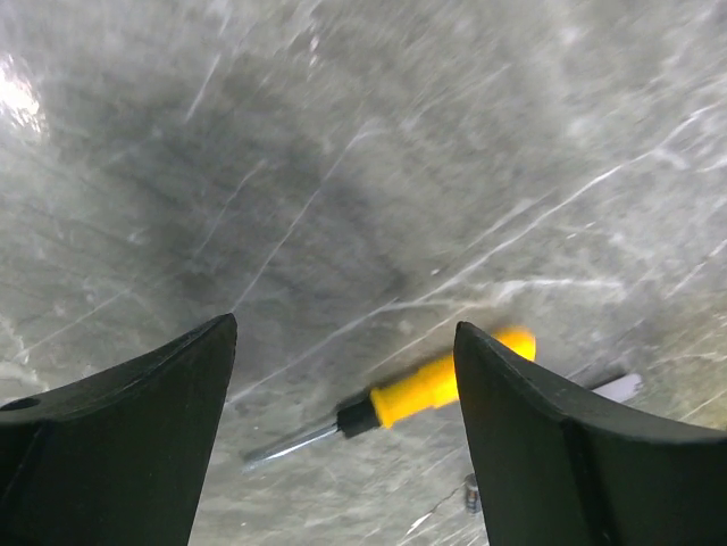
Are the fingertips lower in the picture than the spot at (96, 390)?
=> no
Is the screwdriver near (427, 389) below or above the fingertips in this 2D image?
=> below
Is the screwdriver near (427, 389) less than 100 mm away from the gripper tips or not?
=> yes
